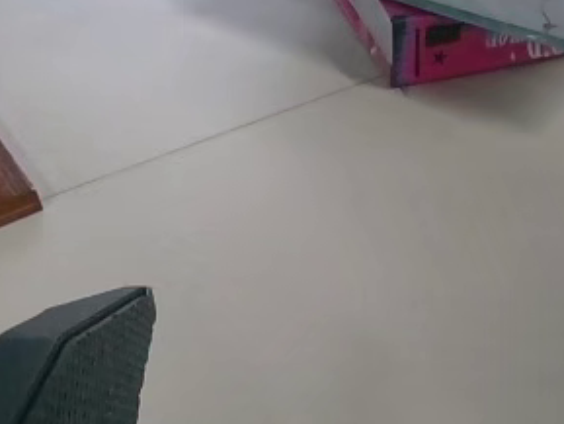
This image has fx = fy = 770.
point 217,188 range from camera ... 0.255m
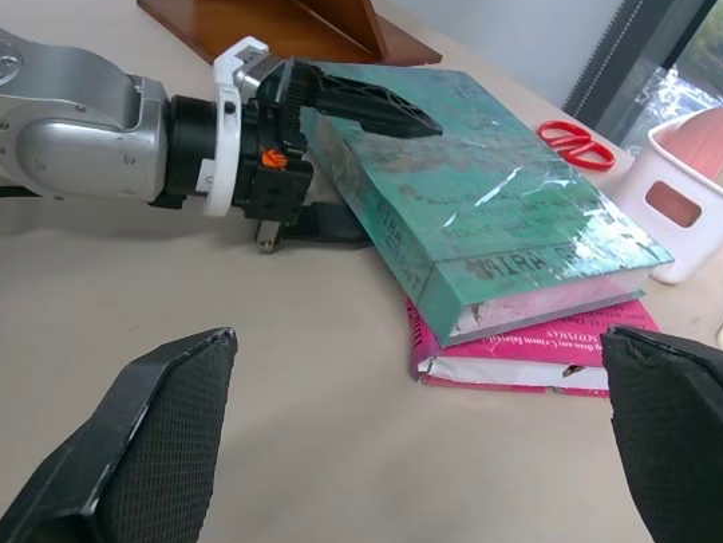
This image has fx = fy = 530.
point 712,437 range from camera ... 0.064m
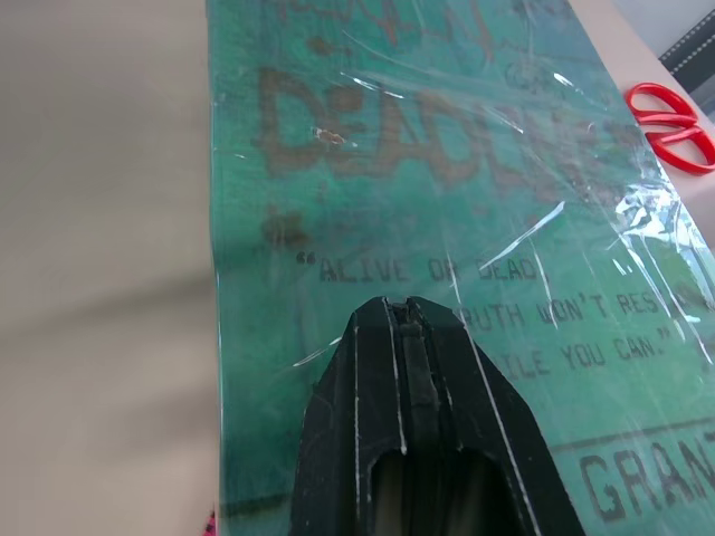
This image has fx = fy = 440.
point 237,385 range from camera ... 0.093m
